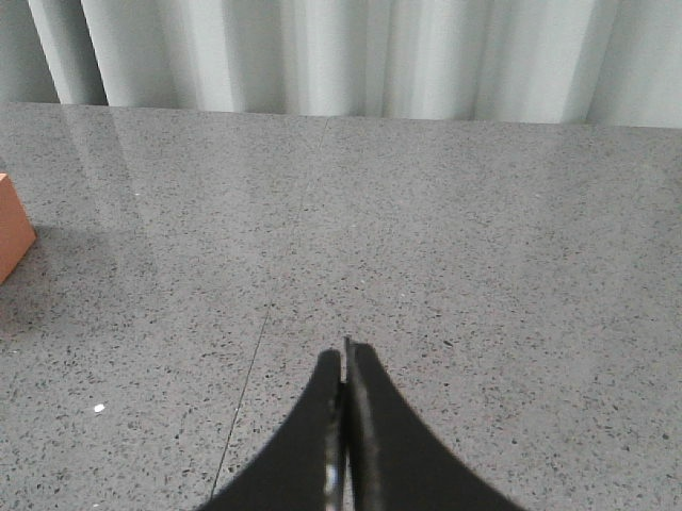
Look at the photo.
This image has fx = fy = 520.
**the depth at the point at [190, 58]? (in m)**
0.637 m

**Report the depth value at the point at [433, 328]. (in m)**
0.354 m

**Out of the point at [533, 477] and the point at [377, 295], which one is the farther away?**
the point at [377, 295]

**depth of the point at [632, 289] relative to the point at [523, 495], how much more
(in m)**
0.123 m

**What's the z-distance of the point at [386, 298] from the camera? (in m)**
0.377 m

